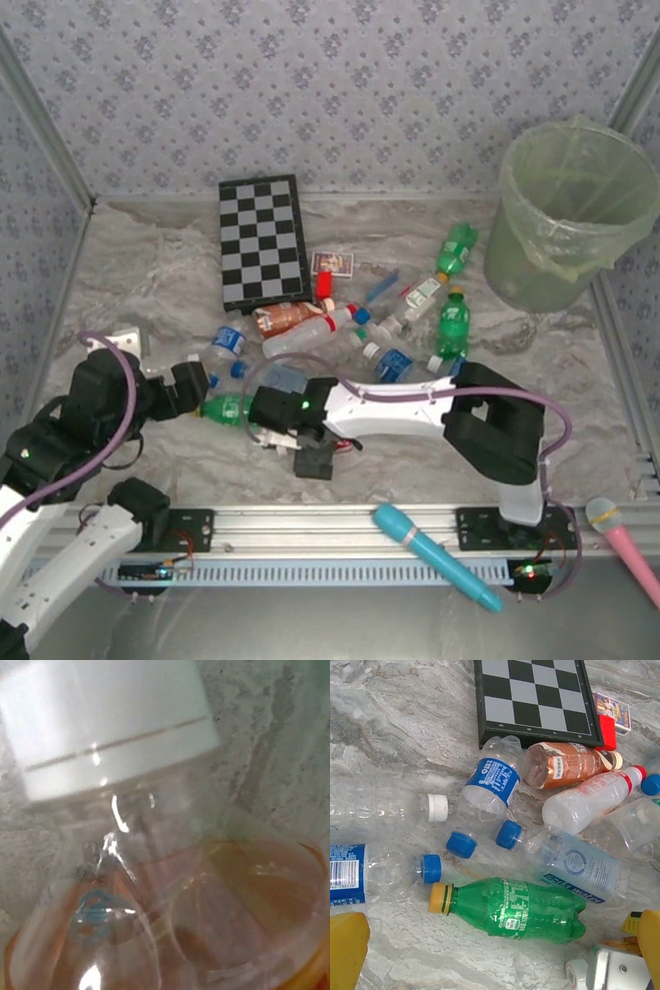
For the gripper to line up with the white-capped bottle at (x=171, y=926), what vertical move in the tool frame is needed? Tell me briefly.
Around 2.7 centimetres up, I think.
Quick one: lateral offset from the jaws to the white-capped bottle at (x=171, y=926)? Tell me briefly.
0.5 centimetres to the left or so.
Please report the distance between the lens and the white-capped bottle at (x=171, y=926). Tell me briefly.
Depth: 7.0 centimetres.
